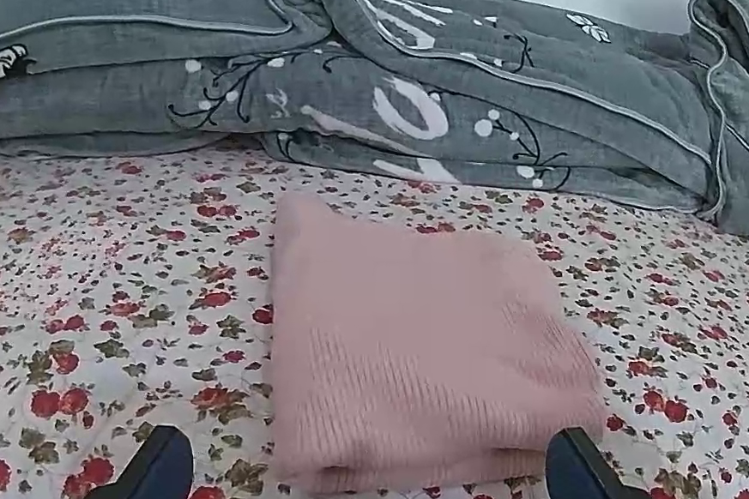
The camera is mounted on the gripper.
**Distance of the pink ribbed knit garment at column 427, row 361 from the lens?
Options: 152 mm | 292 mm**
292 mm

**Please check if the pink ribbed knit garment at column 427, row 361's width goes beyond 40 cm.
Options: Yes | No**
No

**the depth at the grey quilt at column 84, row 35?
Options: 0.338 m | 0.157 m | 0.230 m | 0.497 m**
0.497 m

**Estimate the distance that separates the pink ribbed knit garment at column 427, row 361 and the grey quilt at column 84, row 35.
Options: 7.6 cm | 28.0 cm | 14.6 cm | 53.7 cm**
53.7 cm

